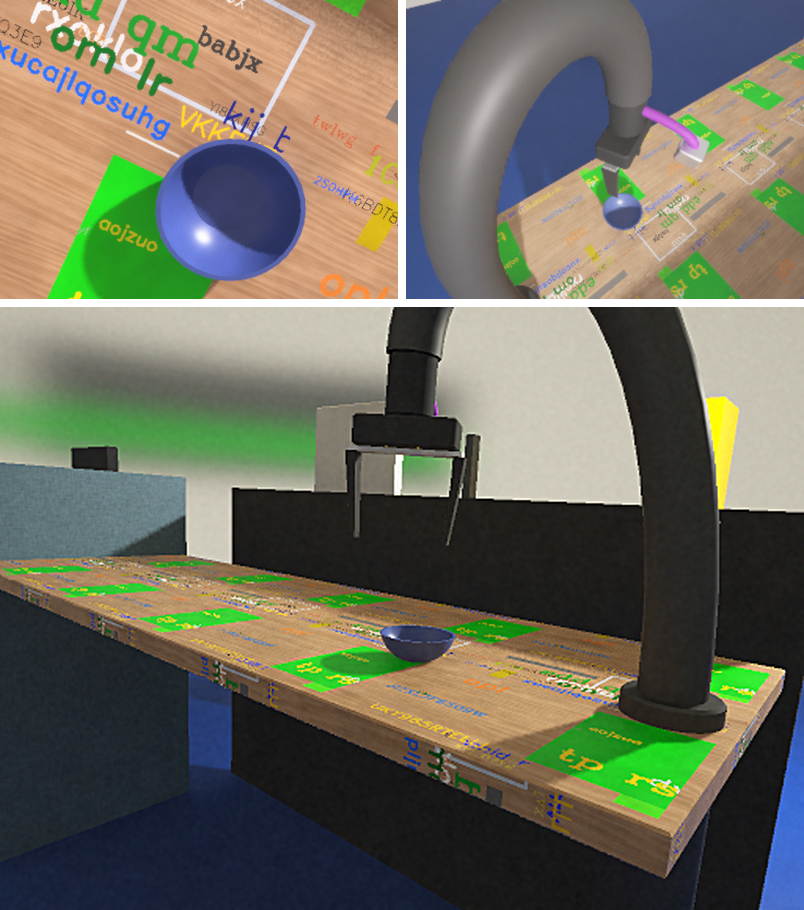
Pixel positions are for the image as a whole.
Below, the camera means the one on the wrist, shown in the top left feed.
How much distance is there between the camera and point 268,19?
24.7cm

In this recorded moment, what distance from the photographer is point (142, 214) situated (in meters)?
0.275

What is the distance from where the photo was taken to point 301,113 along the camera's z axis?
25.9cm

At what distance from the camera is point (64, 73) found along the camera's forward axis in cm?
25.5

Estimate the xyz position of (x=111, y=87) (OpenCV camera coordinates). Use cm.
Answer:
(-5.5, -3.9, 25.7)

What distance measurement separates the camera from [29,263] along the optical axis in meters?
0.283

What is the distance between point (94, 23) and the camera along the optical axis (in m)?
0.249

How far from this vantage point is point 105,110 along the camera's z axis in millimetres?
260

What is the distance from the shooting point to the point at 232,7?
0.246 m
